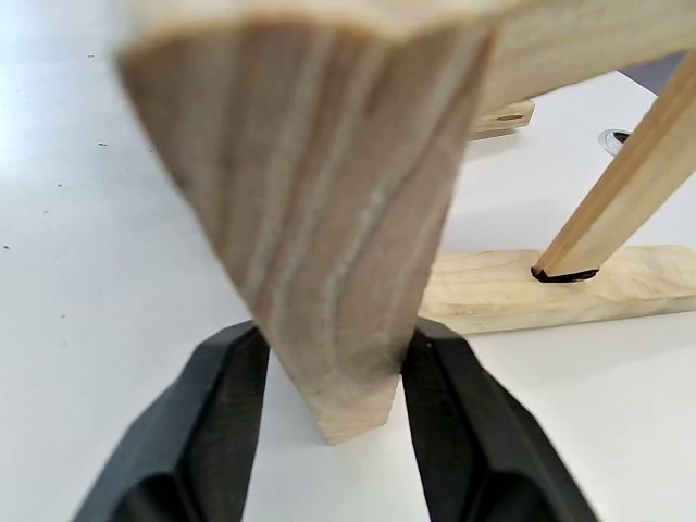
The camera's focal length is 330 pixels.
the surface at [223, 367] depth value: 3 in
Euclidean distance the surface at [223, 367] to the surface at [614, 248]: 7 in
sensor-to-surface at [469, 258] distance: 7 in
